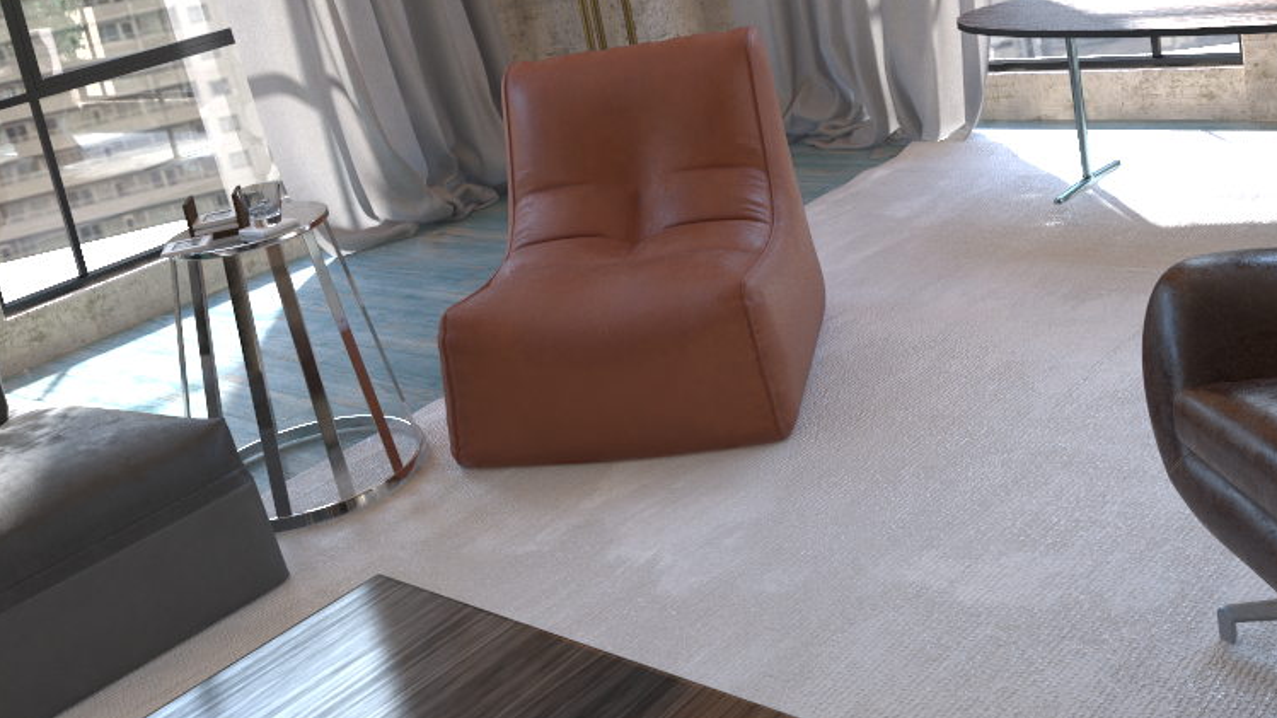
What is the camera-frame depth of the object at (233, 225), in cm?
324.6
